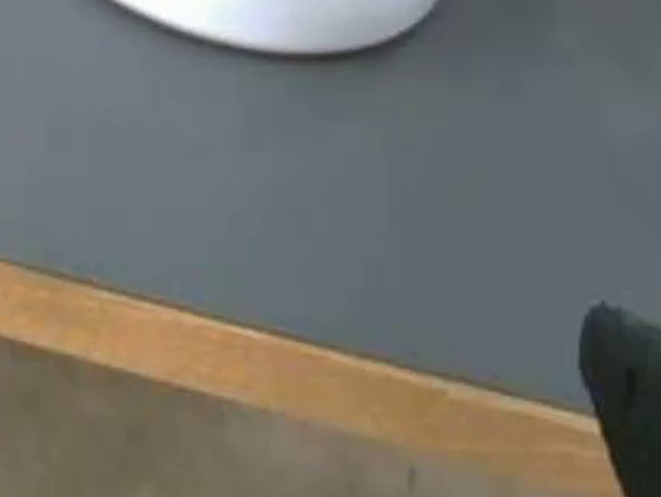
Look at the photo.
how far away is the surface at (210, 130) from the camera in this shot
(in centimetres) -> roughly 24.9 centimetres
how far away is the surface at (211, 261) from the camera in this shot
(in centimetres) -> roughly 21.8 centimetres
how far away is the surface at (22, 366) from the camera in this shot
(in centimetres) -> roughly 104.8 centimetres
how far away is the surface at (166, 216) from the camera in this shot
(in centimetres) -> roughly 22.2 centimetres
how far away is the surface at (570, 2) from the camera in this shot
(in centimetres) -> roughly 37.3 centimetres
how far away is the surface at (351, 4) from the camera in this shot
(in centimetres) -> roughly 27.6 centimetres
